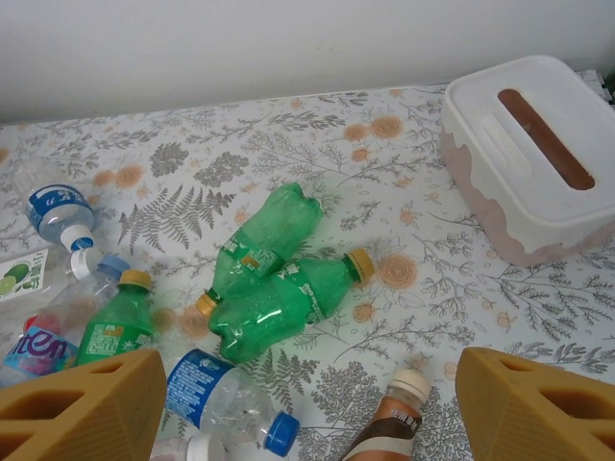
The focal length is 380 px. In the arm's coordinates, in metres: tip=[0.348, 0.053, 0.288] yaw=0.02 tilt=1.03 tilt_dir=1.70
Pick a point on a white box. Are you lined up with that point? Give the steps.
White box: at (538, 163)
Going straight down, the gripper lands at: (365, 432)
Gap right in the image ≈ 0.169 m
Gap up in the image ≈ 0.201 m
Image right, in the arm's axes = (cos(yaw), sin(yaw)) = (cos(0.02), sin(0.02)) = (1.000, 0.020)
Image up, in the arm's axes = (-sin(yaw), cos(yaw)) = (-0.020, 1.000)
Move = gap right × image right + gap up × image up = 0.169 × (1.000, 0.020) + 0.201 × (-0.020, 1.000) = (0.165, 0.204) m
New position = tip + move = (0.348, 0.053) + (0.165, 0.204) = (0.513, 0.257) m
Distance to move = √(0.165² + 0.204²) = 0.262 m
Lined up (within 0.02 m)? 0.262 ≥ 0.02, so no
